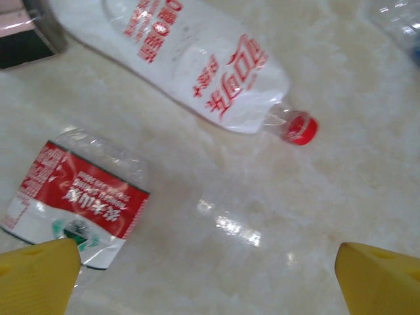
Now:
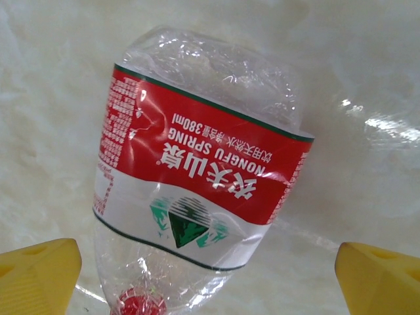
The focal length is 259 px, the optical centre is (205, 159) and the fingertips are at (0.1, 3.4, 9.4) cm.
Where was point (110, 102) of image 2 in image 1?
[40, 159]
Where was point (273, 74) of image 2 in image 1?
[134, 160]
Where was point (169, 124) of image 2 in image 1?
[76, 176]
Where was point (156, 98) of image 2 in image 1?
[72, 161]
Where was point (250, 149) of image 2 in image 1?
[119, 194]
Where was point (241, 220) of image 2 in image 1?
[108, 234]
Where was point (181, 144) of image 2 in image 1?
[81, 187]
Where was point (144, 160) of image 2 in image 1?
[55, 194]
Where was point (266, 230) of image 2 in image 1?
[122, 243]
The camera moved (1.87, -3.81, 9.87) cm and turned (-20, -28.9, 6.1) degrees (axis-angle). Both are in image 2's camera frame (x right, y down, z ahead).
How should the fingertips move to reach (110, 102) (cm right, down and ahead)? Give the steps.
Match in image 1: (40, 159)
Lens distortion: small
Without the rotation = (40, 159) rotated by (20, 28.9, -6.1) degrees = (182, 80)
Disparity in x = 182 - 110 = 72 px
Pixels from centre = 182 - 205 = -23 px
Depth = (focal length · move right - pixels from centre · move ahead) / disparity = (259 · 1.87 - (-23) · 9.87) / 72 = (484.33 - (-227.01)) / 72 = 711.34 / 72 = 9.9 cm
Right of the camera = (x - centre x) · depth / focal length = (110 - 205) · 9.9 / 259 = -3.6 cm
Down from the camera = (y - centre y) · depth / focal length = (102 - 159) · 9.9 / 259 = -2.2 cm
Offset = (right, down, depth) - fingertips = (-3.6, -2.2, 9.9) - (0.1, 3.4, 9.4) = (-3.7, -5.6, 0.5) cm
Between the fingers? no
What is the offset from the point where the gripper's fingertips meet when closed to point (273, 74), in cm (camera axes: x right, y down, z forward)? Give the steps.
Match in image 1: (134, 160)
Lens distortion: small
Without the rotation = (134, 160) rotated by (20, 28.9, -6.1) degrees = (264, 65)
Disparity in x = 264 - 273 = -9 px, too small to triangulate
Depth by eye ≈ 11.6 cm
Right of the camera = (x - centre x) · depth / focal length = (273 - 205) · 11.6 / 259 = 3.0 cm
Down from the camera = (y - centre y) · depth / focal length = (74 - 159) · 11.6 / 259 = -3.8 cm
Offset = (right, down, depth) - fingertips = (3.0, -3.8, 11.6) - (0.1, 3.4, 9.4) = (2.9, -7.2, 2.2) cm
Between the fingers? no
